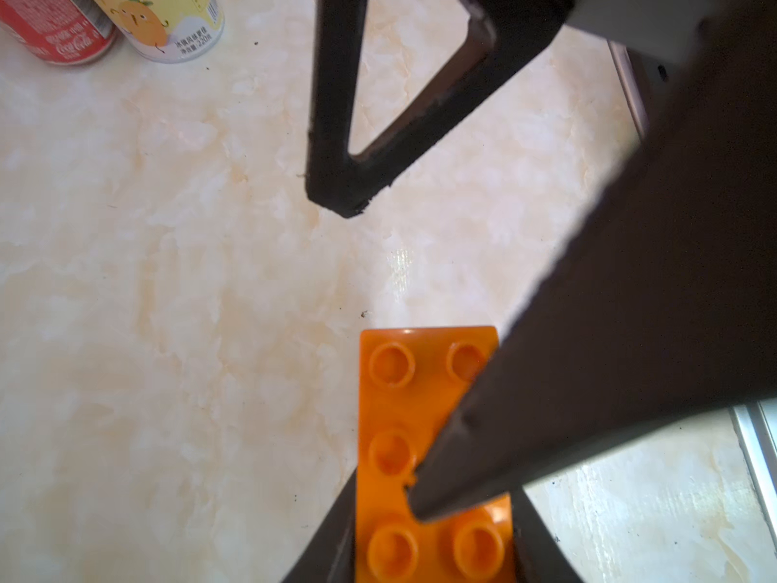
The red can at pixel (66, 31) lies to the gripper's left.
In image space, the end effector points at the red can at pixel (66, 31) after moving up.
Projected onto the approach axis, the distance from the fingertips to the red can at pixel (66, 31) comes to 22.2 cm.
